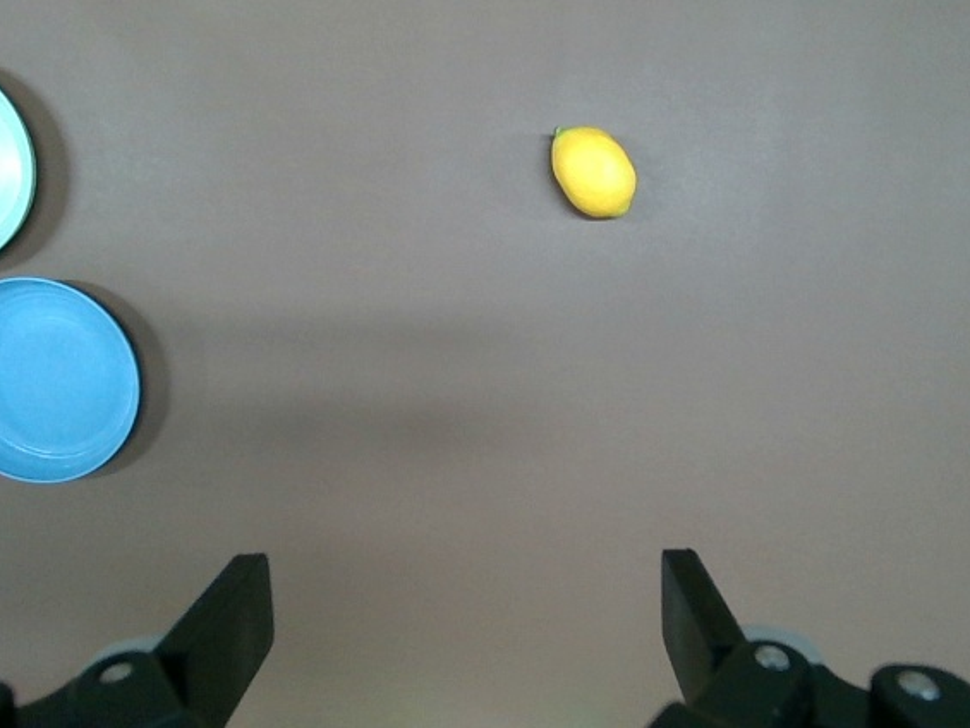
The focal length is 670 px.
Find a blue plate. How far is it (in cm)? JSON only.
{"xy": [48, 366], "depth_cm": 64.4}
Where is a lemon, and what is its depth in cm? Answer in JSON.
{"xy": [594, 170], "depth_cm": 55.4}
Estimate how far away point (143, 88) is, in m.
0.611
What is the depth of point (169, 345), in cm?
64.3
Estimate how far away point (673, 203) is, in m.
0.608
